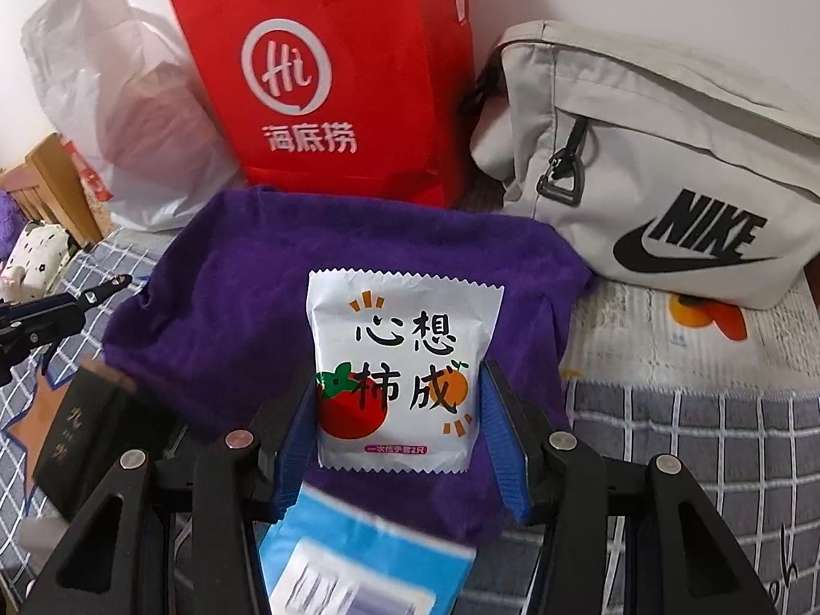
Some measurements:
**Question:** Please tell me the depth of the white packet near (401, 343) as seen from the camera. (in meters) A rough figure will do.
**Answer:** 0.11m

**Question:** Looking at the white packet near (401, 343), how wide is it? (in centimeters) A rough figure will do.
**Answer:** 5cm

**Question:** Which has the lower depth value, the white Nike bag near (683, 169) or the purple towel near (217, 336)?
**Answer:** the white Nike bag

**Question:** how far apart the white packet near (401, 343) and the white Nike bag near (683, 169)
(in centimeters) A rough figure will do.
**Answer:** 21cm

